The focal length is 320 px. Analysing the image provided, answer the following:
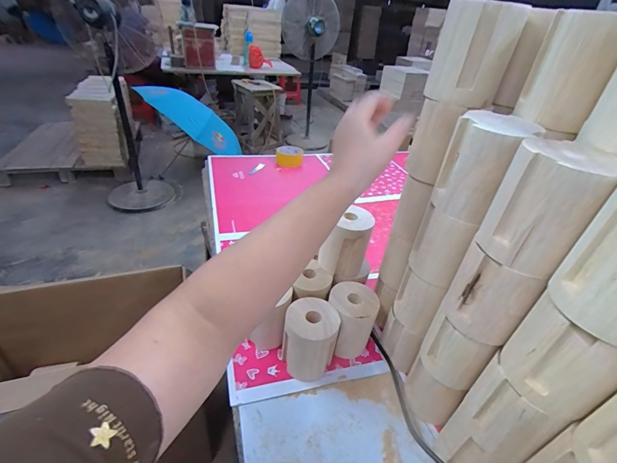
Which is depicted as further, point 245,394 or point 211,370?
point 245,394

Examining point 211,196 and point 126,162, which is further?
point 126,162

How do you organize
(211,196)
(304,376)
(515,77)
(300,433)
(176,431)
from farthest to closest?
(211,196) → (304,376) → (300,433) → (515,77) → (176,431)

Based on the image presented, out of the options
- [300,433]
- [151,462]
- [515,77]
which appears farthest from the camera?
[300,433]

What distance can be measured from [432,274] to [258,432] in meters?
0.308

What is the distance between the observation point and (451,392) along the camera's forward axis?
0.412 metres

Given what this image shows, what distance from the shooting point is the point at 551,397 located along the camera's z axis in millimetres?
277

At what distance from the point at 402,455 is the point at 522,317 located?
0.848 feet

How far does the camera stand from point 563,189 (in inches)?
9.63

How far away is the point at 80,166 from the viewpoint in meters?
2.415

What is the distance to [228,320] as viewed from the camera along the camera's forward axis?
0.264 m

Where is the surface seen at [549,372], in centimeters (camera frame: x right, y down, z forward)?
(20.7, 12.1, 27.6)

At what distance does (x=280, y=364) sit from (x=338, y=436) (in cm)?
13.3

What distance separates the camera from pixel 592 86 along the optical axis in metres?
0.298

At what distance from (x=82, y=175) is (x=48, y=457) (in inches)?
108.04

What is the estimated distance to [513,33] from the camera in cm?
33.6

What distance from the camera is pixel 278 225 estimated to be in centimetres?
29.7

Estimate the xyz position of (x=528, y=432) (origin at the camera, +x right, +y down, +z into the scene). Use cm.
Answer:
(20.9, 19.1, 30.6)

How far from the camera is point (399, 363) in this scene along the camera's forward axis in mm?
513

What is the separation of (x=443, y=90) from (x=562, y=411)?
13.36 inches

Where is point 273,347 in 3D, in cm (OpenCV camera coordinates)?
(-5.8, 19.3, 53.5)

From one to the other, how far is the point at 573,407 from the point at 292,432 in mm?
318
